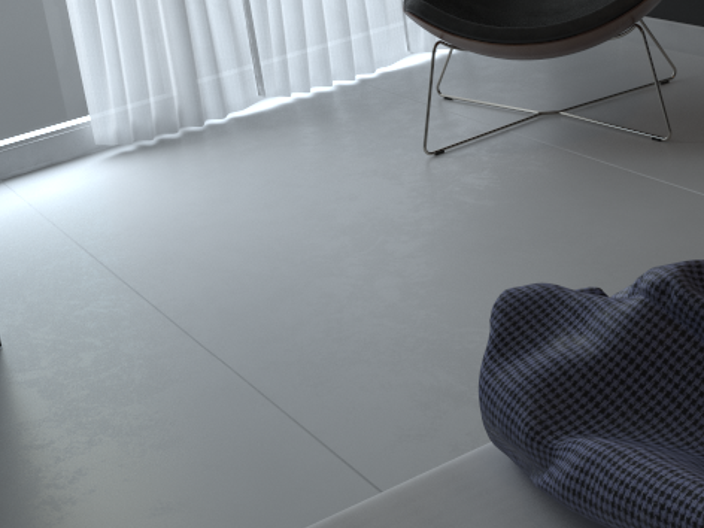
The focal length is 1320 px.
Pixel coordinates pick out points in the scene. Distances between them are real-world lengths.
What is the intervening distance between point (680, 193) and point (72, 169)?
190cm

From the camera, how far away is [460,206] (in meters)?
3.45

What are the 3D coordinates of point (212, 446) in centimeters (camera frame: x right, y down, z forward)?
(-26, 34, 253)

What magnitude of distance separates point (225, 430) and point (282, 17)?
7.11 feet

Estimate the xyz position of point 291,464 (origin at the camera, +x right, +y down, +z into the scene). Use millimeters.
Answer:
(-111, 358, 2436)

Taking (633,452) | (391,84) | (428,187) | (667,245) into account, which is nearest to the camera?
(633,452)

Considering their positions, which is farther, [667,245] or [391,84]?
[391,84]

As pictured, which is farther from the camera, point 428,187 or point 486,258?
point 428,187

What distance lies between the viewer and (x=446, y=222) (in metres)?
3.36

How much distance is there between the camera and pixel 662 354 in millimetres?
1412

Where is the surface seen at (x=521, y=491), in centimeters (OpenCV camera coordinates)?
(19, 25, 151)

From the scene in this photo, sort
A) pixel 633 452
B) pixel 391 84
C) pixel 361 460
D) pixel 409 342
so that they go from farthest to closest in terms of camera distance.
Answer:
pixel 391 84 → pixel 409 342 → pixel 361 460 → pixel 633 452

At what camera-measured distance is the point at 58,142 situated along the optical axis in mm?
4213

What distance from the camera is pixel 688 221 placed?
3.18 meters

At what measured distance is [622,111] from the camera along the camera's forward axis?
3.96 metres

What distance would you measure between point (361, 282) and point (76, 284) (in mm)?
745

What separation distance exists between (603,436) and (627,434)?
0.02 m

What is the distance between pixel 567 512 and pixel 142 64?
3.00 m

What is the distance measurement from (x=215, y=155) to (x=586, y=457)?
289 cm

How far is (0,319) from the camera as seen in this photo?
318 centimetres

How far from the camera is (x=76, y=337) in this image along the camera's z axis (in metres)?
3.03

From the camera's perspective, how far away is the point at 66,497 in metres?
2.43

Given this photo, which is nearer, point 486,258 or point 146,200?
point 486,258
